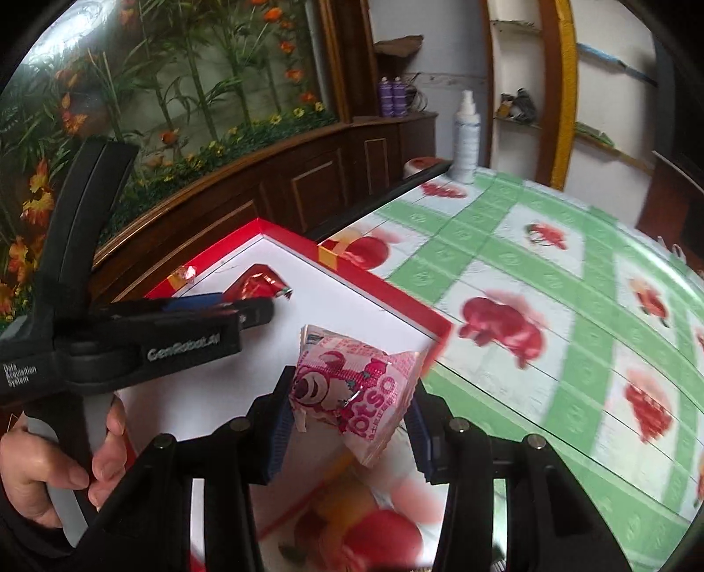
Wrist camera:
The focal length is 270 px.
### I want to know how far the surface at (x=463, y=177) is from the camera.
[1] 42 cm
[2] 81 cm
[3] 158 cm
[4] 307 cm
[1]

### the surface at (x=229, y=387) further from lens than the surface at (x=265, y=479)
[1] No
[2] Yes
[2]

### Estimate the distance between the camera and the surface at (x=305, y=192).
[1] 108 cm
[2] 31 cm
[3] 58 cm
[1]

### is the surface at (x=258, y=321) closer than 7.9 cm to the camera
[1] Yes
[2] No
[2]

### the depth at the surface at (x=223, y=207)?
[1] 30 cm
[2] 83 cm
[3] 138 cm
[4] 50 cm
[2]

